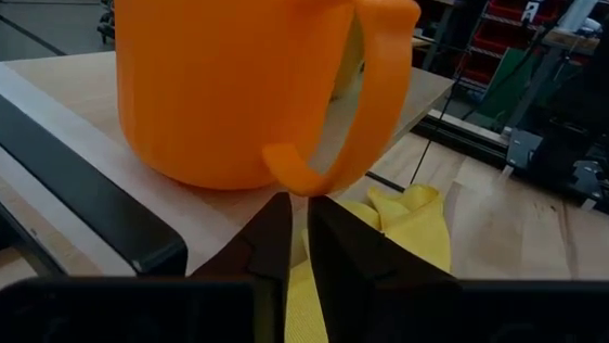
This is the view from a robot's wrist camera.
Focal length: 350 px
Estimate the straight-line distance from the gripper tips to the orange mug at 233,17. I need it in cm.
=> 6.1 centimeters
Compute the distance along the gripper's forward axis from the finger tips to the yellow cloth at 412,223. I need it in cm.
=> 19.1 centimeters
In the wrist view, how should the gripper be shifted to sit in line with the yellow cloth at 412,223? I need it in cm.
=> right by 12.0 centimeters / down by 12.0 centimeters
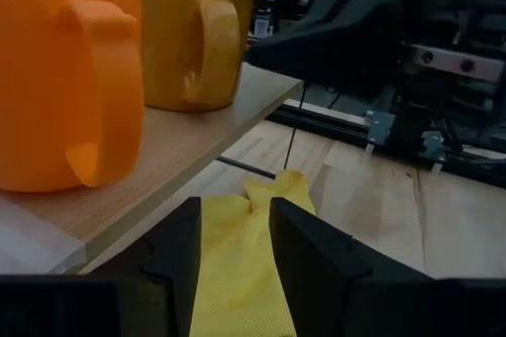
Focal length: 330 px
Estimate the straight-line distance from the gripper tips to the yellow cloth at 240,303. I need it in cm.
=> 16.3 centimeters
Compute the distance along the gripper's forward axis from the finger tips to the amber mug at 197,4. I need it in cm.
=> 13.0 centimeters
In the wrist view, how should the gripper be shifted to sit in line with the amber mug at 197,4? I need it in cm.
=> left by 2.0 centimeters / up by 7.7 centimeters
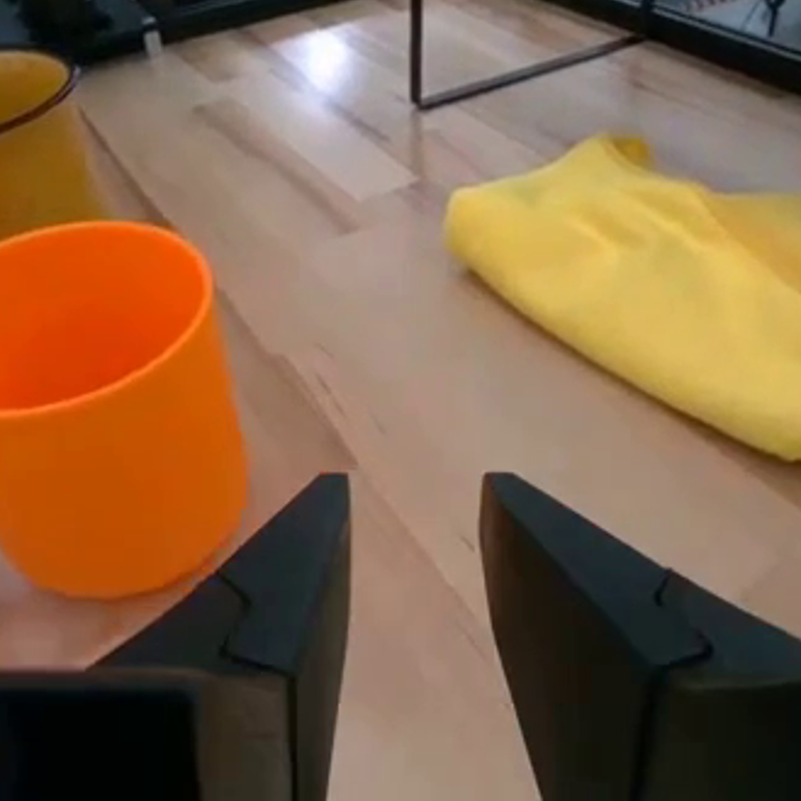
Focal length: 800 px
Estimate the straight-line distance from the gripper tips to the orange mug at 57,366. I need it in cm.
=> 18.1 centimeters
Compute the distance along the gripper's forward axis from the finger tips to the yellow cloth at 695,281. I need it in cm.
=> 19.7 centimeters
